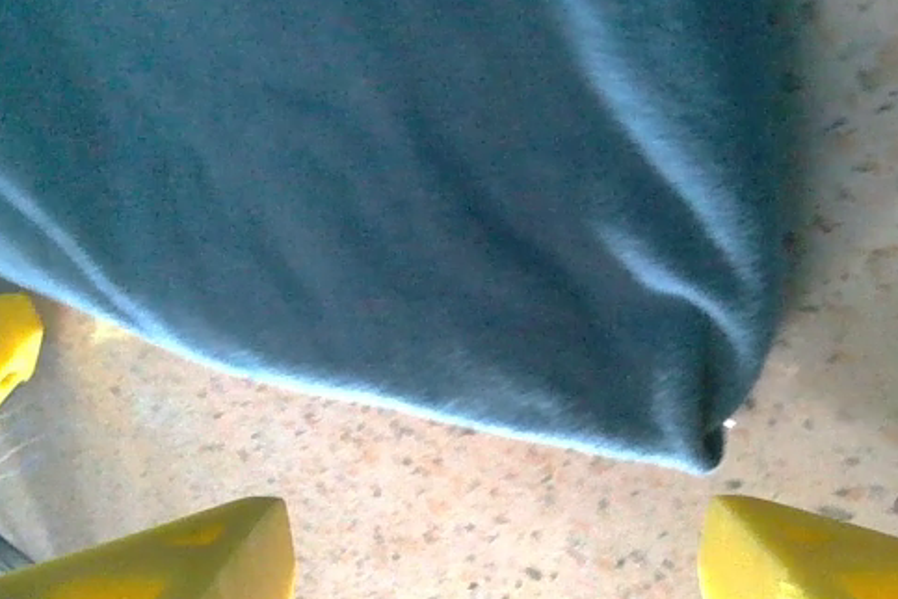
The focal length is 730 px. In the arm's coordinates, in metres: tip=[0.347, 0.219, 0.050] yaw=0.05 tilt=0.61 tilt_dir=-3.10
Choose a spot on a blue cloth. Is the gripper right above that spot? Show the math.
Blue cloth: at (376, 105)
Spot straight below the gripper: (589, 427)
Gap right in the image ≈ -0.044 m
Gap up in the image ≈ 0.043 m
Image right, in the arm's axes = (cos(yaw), sin(yaw)) = (cos(0.05), sin(0.05)) = (0.999, 0.050)
Image up, in the arm's axes = (-sin(yaw), cos(yaw)) = (-0.050, 0.999)
Move = gap right × image right + gap up × image up = -0.044 × (0.999, 0.050) + 0.043 × (-0.050, 0.999) = (-0.046, 0.041) m
Goal = tip + move = (0.347, 0.219) + (-0.046, 0.041) = (0.301, 0.260) m
Length of the move = √((-0.046)² + 0.041²) = 0.062 m
Lined up (within 0.02 m)? 0.062 ≥ 0.02, so no
